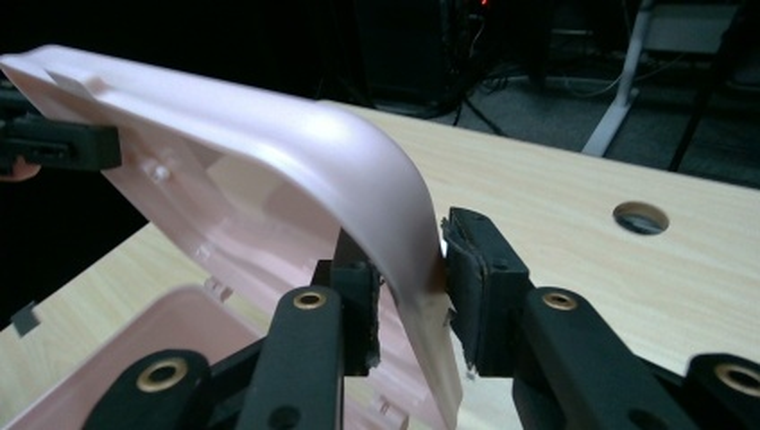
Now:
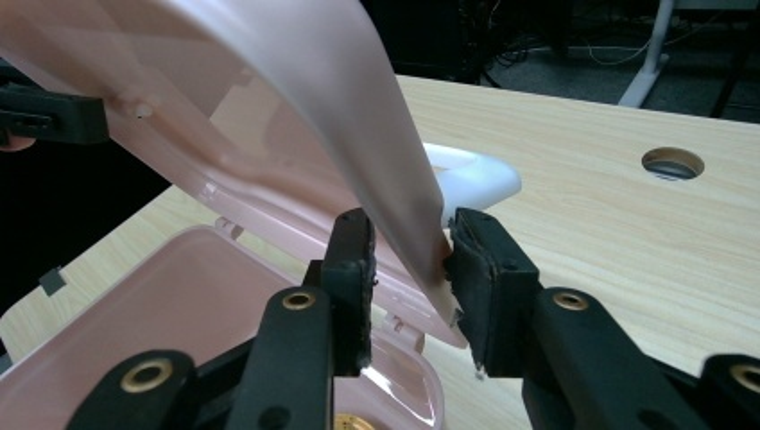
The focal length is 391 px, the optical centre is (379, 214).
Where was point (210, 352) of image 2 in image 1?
hidden
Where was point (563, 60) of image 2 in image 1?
[541, 89]
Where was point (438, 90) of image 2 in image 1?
[422, 131]
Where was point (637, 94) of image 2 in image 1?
[608, 128]
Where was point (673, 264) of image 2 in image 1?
[641, 320]
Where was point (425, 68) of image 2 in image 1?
[409, 93]
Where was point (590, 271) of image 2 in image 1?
hidden
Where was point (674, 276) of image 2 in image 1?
[642, 333]
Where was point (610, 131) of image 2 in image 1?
[584, 183]
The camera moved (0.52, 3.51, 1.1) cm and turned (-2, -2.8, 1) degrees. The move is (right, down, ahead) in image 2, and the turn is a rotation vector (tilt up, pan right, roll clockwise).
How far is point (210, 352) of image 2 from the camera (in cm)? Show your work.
Match in image 1: hidden, so can't triangulate
Depth by eye ≈ 30.6 cm
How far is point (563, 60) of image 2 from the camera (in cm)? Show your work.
Match in image 1: (541, 89)
Lens distortion: small
Without the rotation = (541, 89) rotated by (2, 2.8, -1) degrees = (564, 68)
Shift in y = 68 − 60 = 8 px, too small to triangulate
Depth by eye ≈ 171.2 cm
